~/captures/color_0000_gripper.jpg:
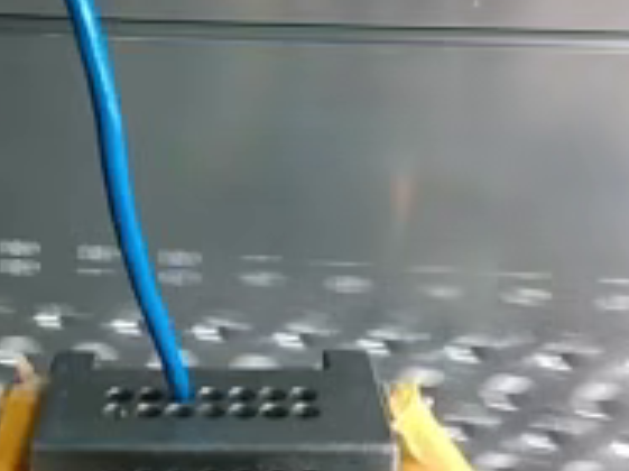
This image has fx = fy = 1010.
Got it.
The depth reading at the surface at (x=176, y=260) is 9 inches.
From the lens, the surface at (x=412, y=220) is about 9 inches away.
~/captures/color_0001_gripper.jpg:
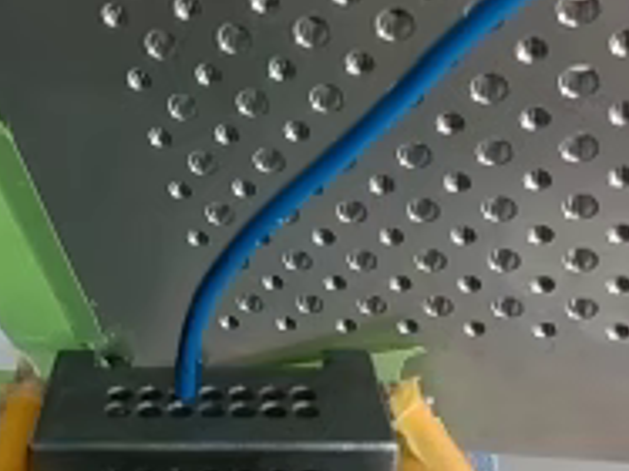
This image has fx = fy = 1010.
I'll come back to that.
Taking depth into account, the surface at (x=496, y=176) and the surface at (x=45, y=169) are 5 inches apart.
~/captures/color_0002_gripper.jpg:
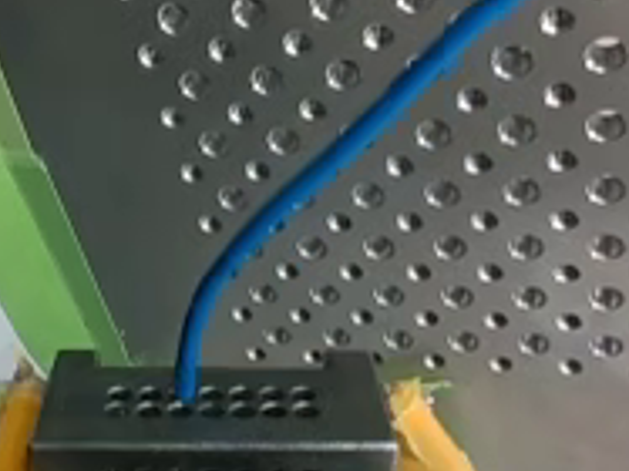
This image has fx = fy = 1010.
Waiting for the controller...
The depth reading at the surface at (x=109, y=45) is 11 inches.
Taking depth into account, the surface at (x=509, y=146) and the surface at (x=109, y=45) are 4 inches apart.
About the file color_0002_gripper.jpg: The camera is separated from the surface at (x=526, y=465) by 14 inches.
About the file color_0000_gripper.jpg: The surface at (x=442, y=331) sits 9 inches from the camera.
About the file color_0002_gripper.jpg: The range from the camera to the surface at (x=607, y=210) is 11 inches.
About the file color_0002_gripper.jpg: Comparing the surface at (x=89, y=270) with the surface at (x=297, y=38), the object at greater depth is the surface at (x=89, y=270).
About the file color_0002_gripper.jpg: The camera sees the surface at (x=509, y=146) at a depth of 11 inches.
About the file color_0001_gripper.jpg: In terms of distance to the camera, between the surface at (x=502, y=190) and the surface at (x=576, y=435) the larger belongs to the surface at (x=576, y=435).
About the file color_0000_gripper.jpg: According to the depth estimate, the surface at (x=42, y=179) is 9 inches from the camera.
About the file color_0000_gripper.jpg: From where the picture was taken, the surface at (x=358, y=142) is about 9 inches away.
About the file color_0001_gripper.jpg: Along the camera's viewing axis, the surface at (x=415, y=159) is 11 inches out.
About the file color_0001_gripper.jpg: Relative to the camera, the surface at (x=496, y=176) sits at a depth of 11 inches.
